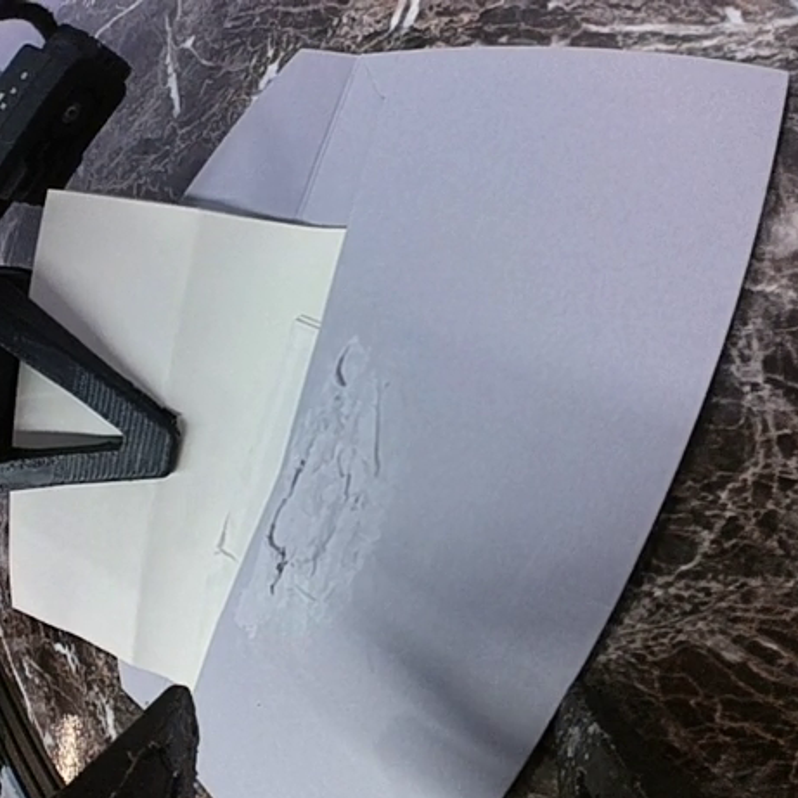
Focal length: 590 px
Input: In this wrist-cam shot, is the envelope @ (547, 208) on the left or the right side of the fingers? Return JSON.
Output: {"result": "right"}
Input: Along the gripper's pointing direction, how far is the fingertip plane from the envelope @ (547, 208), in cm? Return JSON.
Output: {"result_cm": 5.1}
